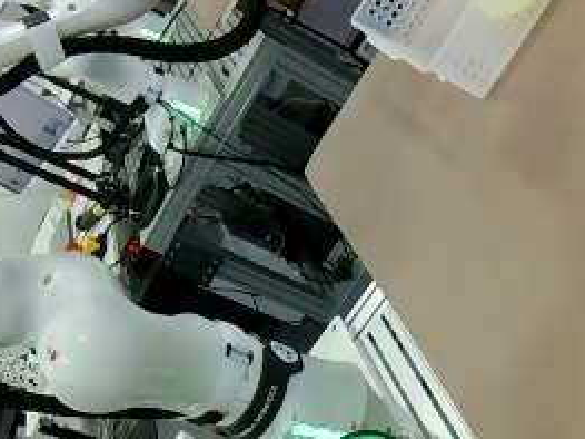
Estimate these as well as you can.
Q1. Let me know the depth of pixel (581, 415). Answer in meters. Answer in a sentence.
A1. In this image, the depth of pixel (581, 415) is roughly 0.51 m.

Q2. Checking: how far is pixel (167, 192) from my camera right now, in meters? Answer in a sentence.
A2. In camera coordinates, pixel (167, 192) has a depth of 1.92 m.

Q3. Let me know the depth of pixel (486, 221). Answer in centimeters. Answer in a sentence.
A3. Relative to the camera, pixel (486, 221) sits at a depth of 68 cm.

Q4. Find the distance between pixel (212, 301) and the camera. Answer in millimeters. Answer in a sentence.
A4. Pixel (212, 301) has a depth from the camera of 2375 mm.

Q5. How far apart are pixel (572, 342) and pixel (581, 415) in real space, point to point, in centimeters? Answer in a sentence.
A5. The actual distance between pixel (572, 342) and pixel (581, 415) is close to 6 cm.

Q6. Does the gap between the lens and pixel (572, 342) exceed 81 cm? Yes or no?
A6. no

